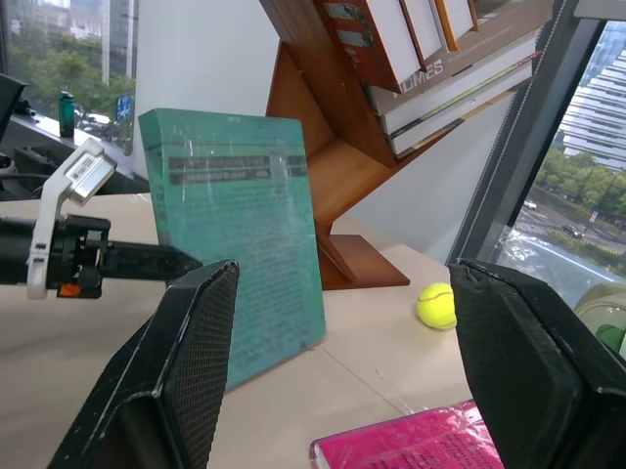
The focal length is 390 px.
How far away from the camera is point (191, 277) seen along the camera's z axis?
0.09 m

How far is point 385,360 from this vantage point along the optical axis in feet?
1.38

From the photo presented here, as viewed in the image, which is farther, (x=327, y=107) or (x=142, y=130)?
(x=327, y=107)

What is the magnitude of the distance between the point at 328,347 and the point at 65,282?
10.20 inches

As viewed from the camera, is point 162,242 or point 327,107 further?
point 327,107

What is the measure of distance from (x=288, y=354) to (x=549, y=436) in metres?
0.33

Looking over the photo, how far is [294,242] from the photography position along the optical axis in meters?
0.40

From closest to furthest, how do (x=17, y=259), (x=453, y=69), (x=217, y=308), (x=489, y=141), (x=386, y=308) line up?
(x=217, y=308)
(x=17, y=259)
(x=453, y=69)
(x=386, y=308)
(x=489, y=141)

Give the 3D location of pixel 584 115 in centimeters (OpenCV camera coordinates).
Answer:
(54.8, -23.6, 76.1)

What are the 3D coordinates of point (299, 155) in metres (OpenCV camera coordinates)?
(-0.009, -0.084, 0.414)

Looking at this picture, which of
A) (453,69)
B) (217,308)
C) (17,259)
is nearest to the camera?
(217,308)

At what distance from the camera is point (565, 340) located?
2.47 inches

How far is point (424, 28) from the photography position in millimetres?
341

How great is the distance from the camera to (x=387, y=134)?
0.47 metres

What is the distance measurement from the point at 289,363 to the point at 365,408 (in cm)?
8.4

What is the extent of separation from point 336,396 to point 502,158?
604 millimetres

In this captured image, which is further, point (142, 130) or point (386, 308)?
point (386, 308)

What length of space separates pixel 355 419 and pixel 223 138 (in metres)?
0.28

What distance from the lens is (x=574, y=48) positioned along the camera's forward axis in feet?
2.15

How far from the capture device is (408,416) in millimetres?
319

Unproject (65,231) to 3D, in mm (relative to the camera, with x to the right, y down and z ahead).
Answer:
(-169, -2, 268)

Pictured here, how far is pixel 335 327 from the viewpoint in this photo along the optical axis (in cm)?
45.5

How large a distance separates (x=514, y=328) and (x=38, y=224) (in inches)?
11.43
